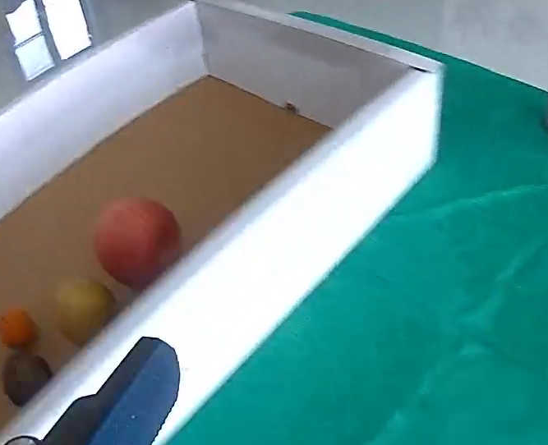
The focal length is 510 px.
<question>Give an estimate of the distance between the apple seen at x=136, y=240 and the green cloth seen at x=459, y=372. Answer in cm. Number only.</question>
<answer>23.0</answer>
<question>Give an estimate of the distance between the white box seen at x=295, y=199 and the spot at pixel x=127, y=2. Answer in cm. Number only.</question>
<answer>240.8</answer>
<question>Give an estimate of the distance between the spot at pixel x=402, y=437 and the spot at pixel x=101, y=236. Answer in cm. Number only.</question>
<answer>24.2</answer>
